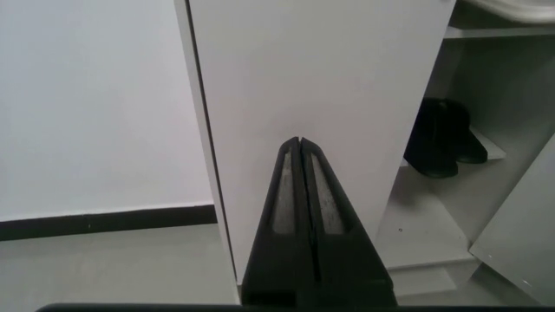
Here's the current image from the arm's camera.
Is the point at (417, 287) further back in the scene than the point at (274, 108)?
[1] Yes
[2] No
1
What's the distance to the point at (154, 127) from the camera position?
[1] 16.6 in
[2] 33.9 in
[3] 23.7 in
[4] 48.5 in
3
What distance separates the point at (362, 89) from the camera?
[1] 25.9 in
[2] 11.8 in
2
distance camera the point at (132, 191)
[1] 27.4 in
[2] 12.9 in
1
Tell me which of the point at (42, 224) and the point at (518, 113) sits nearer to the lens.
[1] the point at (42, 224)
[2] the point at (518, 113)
2
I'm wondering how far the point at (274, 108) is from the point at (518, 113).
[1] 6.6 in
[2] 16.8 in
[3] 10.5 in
2
